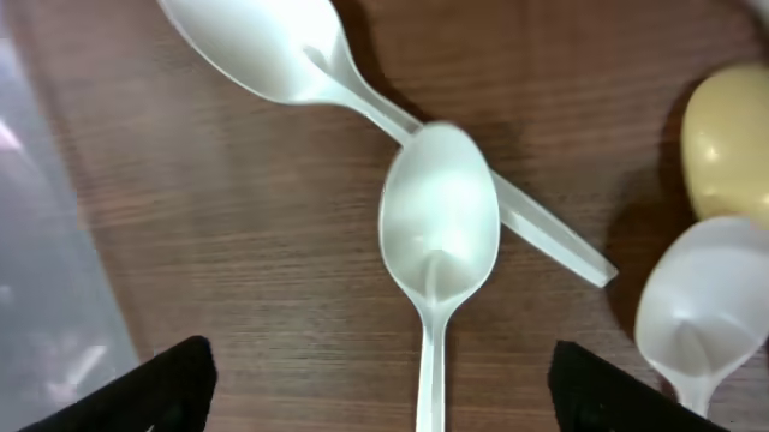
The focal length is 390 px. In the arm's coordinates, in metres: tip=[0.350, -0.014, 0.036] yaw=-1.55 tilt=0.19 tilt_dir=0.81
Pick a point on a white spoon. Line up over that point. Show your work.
White spoon: pixel (439, 228)
Spot straight below the gripper: (395, 289)
Gap right in the image ~ 0.012 m
Gap up in the image ~ 0.022 m
Image right, in the arm's axes = (cos(yaw), sin(yaw)) = (cos(-1.55), sin(-1.55)) = (0.021, -1.000)
Image up, in the arm's axes = (-sin(yaw), cos(yaw)) = (1.000, 0.021)
Move = gap right * image right + gap up * image up = 0.012 * (0.021, -1.000) + 0.022 * (1.000, 0.021) = (0.022, -0.012) m
New position = tip + move = (0.350, -0.014) + (0.022, -0.012) = (0.372, -0.026) m
Distance to move = sqrt(0.022**2 + (-0.012)**2) = 0.025 m
Lined up already (within 0.02 m)? 0.025 >= 0.02, so no
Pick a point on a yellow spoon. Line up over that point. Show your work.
Yellow spoon: pixel (726, 120)
Spot straight below the gripper: (395, 289)
Gap right in the image ~ 0.089 m
Gap up in the image ~ 0.055 m
Image right, in the arm's axes = (cos(yaw), sin(yaw)) = (cos(-1.55), sin(-1.55)) = (0.021, -1.000)
Image up, in the arm's axes = (-sin(yaw), cos(yaw)) = (1.000, 0.021)
Move = gap right * image right + gap up * image up = 0.089 * (0.021, -1.000) + 0.055 * (1.000, 0.021) = (0.057, -0.088) m
New position = tip + move = (0.350, -0.014) + (0.057, -0.088) = (0.407, -0.102) m
Distance to move = sqrt(0.057**2 + (-0.088)**2) = 0.105 m
Lined up already (within 0.02 m)? 0.105 >= 0.02, so no
